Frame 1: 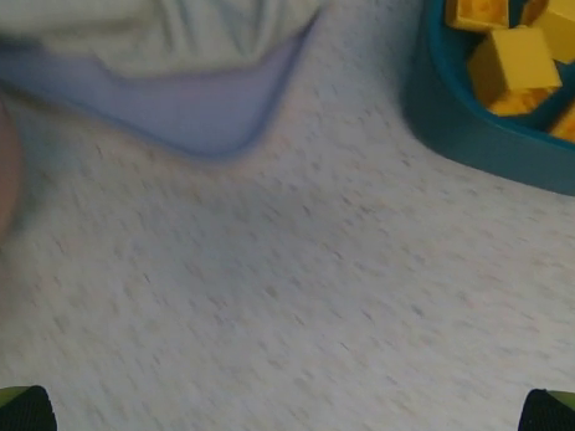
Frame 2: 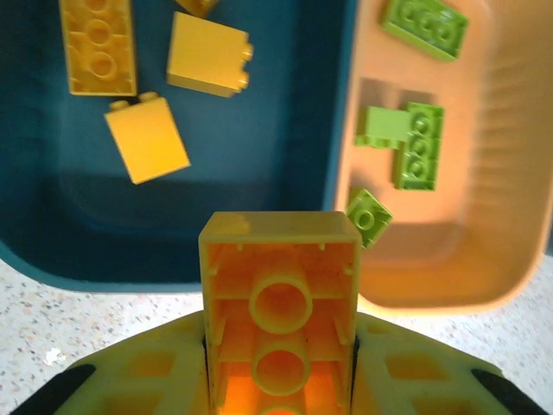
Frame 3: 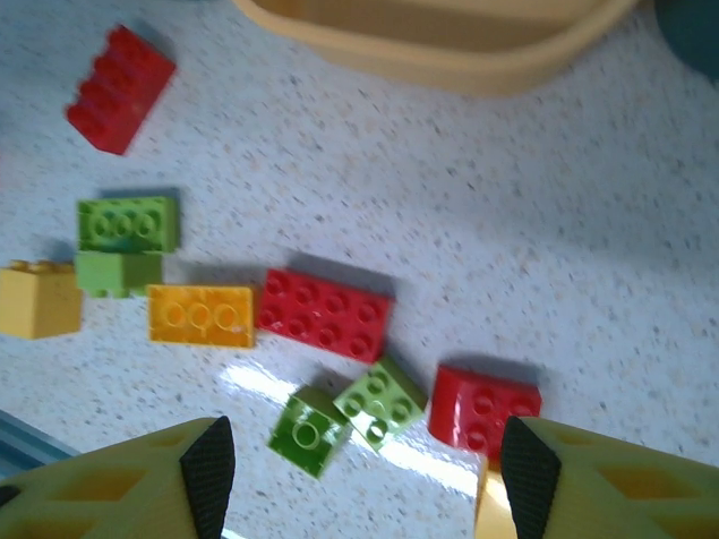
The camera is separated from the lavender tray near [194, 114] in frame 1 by 0.27 meters.
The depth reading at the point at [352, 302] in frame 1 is 0.26 meters.
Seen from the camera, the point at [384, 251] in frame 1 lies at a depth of 0.27 meters.
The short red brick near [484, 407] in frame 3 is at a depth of 0.19 meters.
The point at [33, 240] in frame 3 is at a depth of 0.29 meters.
